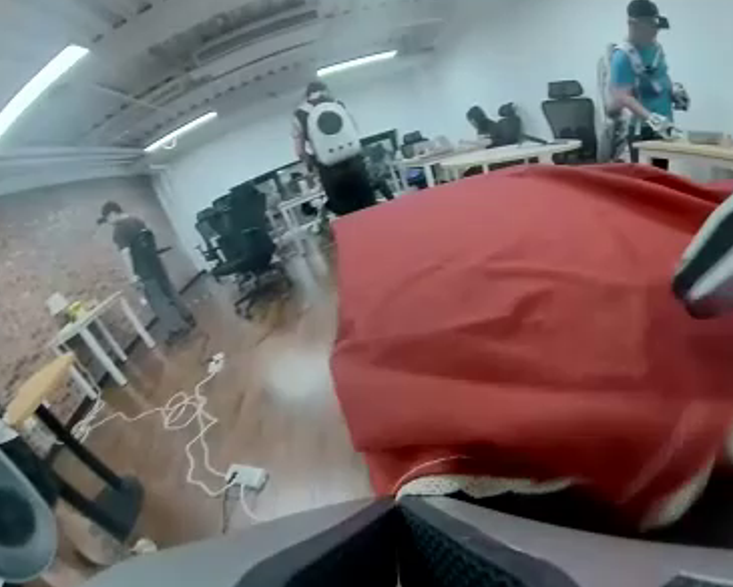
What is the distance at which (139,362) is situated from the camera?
2.887 meters

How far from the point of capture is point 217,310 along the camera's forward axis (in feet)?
11.098

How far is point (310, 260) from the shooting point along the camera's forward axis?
3775mm

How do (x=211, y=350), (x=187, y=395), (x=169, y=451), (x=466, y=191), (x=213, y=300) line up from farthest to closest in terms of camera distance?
1. (x=213, y=300)
2. (x=211, y=350)
3. (x=187, y=395)
4. (x=169, y=451)
5. (x=466, y=191)

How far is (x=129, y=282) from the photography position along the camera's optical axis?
12.878ft

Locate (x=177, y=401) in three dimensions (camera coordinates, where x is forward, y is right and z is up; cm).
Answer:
(189.4, -134.6, -71.4)

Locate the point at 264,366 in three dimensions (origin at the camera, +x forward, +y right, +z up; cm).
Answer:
(187.9, -66.5, -45.9)

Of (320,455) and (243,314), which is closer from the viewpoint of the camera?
(320,455)

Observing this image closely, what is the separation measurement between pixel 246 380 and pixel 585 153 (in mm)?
3186

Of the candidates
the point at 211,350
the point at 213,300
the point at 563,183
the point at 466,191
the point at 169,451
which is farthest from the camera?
the point at 213,300

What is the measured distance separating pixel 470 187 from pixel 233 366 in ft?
6.182

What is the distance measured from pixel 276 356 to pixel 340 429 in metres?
0.897

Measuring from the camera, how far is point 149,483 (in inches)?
49.44

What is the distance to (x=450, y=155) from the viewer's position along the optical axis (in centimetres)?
320.4

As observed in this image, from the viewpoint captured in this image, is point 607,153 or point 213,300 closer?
point 607,153

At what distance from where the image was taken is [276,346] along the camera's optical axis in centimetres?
206.9

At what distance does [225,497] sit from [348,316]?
1.202m

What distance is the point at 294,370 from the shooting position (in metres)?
1.730

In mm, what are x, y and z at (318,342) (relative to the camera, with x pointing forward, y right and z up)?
(1914, -311, -310)

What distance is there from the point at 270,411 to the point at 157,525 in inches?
30.65

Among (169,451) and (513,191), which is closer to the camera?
(513,191)

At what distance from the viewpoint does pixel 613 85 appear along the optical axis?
57.48 inches

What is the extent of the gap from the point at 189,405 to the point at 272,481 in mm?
1069
